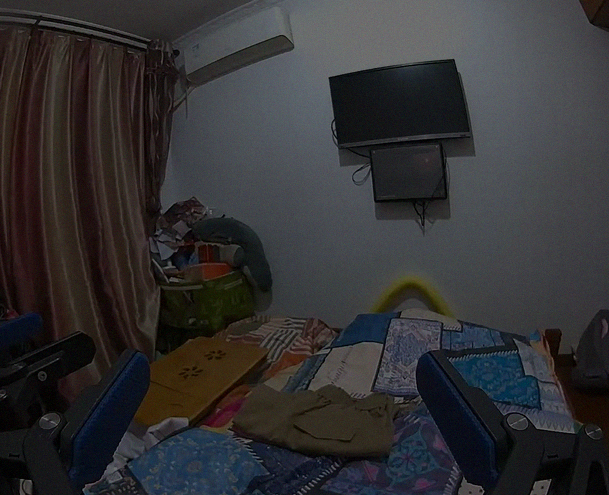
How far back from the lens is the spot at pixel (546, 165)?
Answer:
approximately 130 cm
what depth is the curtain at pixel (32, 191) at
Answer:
approximately 122 cm
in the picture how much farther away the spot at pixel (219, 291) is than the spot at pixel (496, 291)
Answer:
approximately 28 cm
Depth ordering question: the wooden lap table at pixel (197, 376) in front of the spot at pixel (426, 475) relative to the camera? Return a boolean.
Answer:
false
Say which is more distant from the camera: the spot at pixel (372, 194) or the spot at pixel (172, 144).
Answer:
the spot at pixel (172, 144)
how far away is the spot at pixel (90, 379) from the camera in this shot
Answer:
approximately 132 cm
